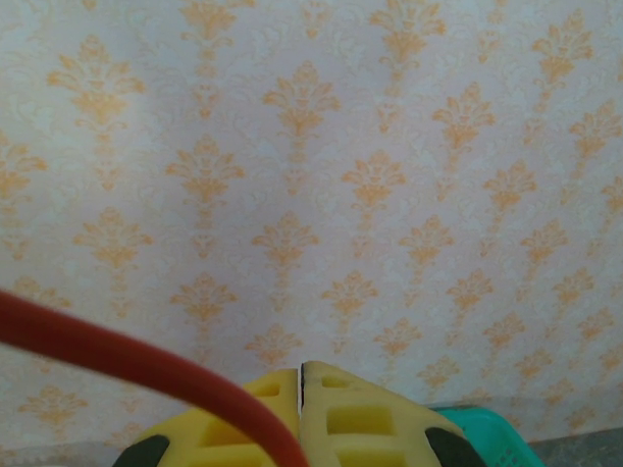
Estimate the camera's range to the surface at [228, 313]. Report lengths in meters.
0.381 m
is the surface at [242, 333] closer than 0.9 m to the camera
Yep
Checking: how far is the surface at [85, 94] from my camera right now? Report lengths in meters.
0.267 m
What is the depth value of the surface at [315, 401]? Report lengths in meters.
0.072 m
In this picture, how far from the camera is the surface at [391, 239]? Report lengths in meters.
0.385 m
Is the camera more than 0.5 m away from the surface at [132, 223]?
Nope
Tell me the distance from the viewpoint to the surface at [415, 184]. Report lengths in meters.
0.362 m
